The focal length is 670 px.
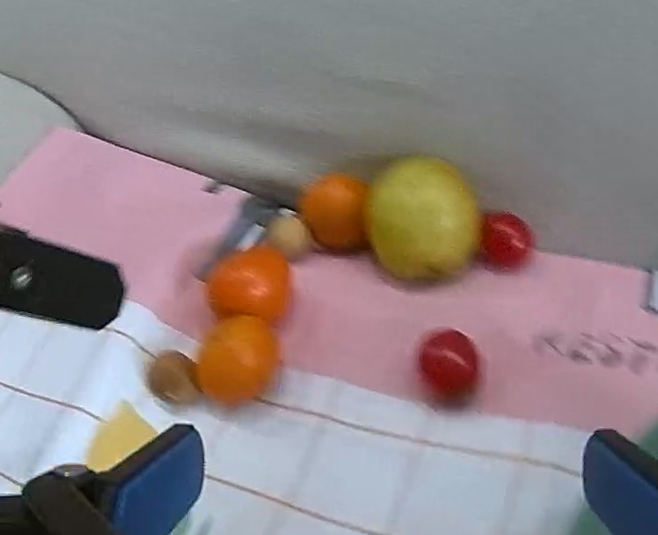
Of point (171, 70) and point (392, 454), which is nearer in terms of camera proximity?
point (392, 454)

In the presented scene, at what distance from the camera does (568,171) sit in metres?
0.36

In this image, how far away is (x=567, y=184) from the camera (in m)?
0.37

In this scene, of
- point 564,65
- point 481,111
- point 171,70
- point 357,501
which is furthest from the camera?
point 171,70

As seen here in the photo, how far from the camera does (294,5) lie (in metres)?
0.41

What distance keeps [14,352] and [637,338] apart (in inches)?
13.86

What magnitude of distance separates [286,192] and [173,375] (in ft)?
0.55

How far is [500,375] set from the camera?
319 mm

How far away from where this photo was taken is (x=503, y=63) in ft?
1.17

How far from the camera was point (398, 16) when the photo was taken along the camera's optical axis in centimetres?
37.5

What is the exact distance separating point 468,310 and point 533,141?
103 millimetres

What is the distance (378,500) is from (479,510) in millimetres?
45

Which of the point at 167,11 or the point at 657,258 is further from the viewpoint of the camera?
the point at 167,11

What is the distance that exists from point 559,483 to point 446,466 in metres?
0.05

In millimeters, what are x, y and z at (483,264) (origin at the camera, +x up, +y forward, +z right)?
(2, 385, 88)

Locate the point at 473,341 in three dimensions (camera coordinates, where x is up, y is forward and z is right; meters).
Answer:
(-0.035, 0.321, 0.069)

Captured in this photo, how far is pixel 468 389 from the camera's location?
0.31 metres

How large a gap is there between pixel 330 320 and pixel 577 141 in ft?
0.55

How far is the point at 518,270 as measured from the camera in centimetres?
37.6

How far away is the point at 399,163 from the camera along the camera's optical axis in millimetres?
395

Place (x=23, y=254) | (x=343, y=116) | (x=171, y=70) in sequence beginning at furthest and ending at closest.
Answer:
(x=171, y=70) > (x=343, y=116) > (x=23, y=254)

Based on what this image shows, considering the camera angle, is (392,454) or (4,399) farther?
(4,399)

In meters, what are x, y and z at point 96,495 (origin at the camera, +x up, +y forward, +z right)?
(-0.033, 0.094, -0.035)
